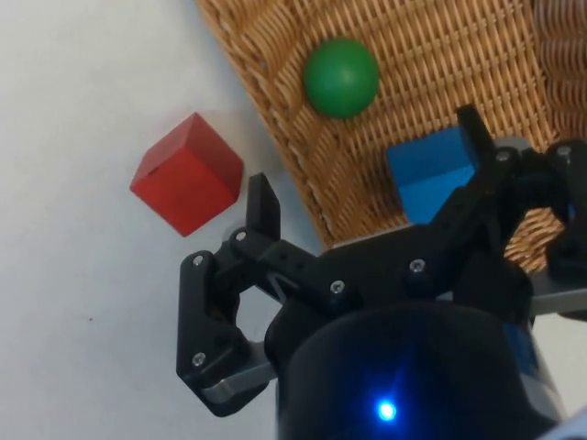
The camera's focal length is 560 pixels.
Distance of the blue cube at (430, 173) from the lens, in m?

0.327 m

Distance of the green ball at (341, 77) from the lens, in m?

0.313 m

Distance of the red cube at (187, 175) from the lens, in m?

0.339 m

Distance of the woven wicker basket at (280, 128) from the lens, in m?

0.314 m

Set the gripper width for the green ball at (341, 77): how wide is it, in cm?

4.3 cm

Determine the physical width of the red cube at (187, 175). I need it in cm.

6.7 cm

